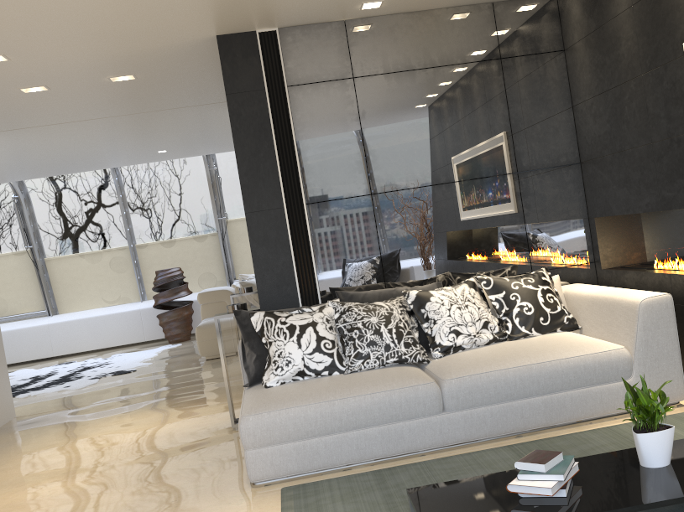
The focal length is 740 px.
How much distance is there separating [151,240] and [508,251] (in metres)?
8.75

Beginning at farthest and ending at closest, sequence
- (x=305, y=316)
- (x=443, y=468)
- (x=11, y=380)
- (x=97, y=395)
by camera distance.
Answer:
(x=11, y=380)
(x=97, y=395)
(x=305, y=316)
(x=443, y=468)

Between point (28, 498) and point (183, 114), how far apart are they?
467 centimetres

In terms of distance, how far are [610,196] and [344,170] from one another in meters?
1.94

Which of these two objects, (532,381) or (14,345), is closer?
(532,381)

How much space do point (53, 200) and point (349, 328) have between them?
9.41 metres

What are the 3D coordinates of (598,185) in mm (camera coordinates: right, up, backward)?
(1904, 522, -5488)

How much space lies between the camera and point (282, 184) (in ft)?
18.1

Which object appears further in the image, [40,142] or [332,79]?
[40,142]

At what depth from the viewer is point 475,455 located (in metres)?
4.06

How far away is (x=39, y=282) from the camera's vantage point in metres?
12.8

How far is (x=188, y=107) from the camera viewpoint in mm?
7859

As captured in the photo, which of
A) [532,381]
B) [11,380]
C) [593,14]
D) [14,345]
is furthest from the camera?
[14,345]

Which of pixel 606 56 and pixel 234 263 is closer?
pixel 606 56

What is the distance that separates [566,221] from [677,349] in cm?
162

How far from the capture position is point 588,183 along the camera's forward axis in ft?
18.5

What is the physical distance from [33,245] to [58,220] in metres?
0.59

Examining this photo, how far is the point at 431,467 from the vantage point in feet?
13.1

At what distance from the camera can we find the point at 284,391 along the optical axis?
441cm

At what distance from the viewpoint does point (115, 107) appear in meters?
7.33

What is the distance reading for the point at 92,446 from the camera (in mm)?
5802

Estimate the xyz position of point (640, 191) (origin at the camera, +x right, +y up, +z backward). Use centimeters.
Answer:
(198, 43, -490)

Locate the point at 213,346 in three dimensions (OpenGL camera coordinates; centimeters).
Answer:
(-165, -117, -959)
